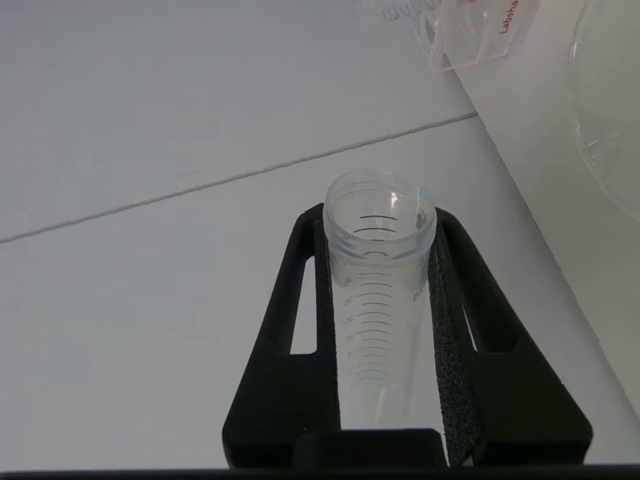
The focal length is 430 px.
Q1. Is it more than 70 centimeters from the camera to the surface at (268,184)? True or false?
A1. False.

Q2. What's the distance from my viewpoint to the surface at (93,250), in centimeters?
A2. 40.7

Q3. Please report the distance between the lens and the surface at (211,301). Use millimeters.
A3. 384

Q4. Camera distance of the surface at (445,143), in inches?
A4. 16.8

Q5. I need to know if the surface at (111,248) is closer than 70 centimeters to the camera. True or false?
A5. True.

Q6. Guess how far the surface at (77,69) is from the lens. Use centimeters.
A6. 47.5

